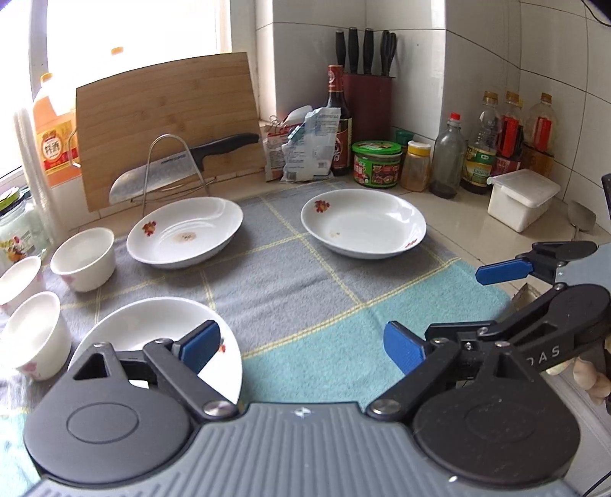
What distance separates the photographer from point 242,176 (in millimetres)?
629

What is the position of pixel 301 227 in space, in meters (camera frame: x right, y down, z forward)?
(-0.001, -0.044, 0.436)

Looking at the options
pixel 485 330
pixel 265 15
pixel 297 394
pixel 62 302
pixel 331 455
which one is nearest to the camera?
pixel 331 455

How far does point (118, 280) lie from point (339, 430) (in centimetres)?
39.0

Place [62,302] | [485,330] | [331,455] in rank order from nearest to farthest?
[331,455] < [485,330] < [62,302]

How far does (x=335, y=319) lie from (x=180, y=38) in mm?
739

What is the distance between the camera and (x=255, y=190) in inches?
22.13

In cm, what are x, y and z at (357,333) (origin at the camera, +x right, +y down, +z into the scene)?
(5.5, 7.8, 27.4)

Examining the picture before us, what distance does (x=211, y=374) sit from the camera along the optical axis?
22.8 cm

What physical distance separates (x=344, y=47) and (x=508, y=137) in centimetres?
41.4

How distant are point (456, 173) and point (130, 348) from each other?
23.67 inches

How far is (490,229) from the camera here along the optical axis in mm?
434

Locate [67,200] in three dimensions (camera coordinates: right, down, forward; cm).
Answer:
(-49.6, -11.7, 43.8)

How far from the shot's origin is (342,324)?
0.931ft

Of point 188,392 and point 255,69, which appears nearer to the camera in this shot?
point 188,392

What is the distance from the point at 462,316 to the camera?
0.282m

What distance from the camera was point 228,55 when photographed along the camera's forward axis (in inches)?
17.65

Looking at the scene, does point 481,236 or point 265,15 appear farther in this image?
point 265,15

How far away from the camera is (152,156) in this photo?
43.4 cm

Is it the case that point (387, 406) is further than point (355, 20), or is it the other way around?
point (355, 20)

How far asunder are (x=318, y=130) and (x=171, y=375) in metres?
0.547

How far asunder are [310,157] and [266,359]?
42.4 cm

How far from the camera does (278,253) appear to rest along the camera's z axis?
385mm
